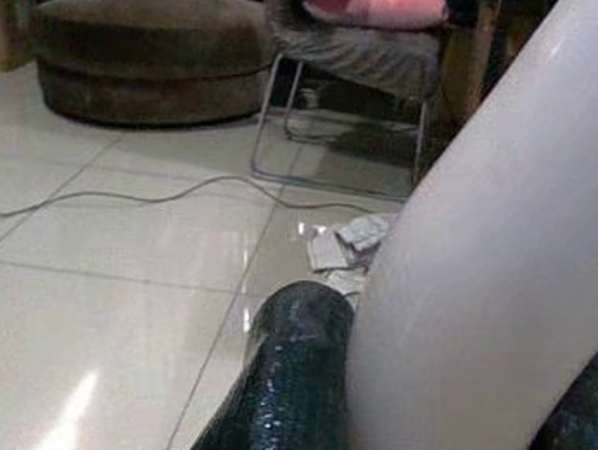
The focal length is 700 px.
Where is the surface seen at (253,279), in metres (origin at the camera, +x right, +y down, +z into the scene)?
(-0.087, 0.109, 1.390)

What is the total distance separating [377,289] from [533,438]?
0.02 metres

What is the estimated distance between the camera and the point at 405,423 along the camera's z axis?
0.07 meters

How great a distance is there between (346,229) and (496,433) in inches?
55.04

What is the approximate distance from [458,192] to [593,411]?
0.02 m

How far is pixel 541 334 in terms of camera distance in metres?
0.06

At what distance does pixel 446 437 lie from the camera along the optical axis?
65mm

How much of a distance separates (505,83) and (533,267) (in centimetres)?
1.8

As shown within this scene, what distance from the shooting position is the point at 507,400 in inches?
2.44

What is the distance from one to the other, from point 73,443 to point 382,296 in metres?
1.01

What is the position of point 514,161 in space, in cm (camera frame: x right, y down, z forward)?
(1.9, -0.5, 6.0)

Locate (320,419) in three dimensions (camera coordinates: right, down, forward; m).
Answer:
(0.002, 0.017, 0.061)

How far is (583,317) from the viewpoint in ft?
0.19

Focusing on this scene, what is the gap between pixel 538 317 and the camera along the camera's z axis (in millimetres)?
59

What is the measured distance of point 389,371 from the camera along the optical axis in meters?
0.07

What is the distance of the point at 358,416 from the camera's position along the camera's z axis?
0.231 ft

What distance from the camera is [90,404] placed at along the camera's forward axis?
105.5 centimetres
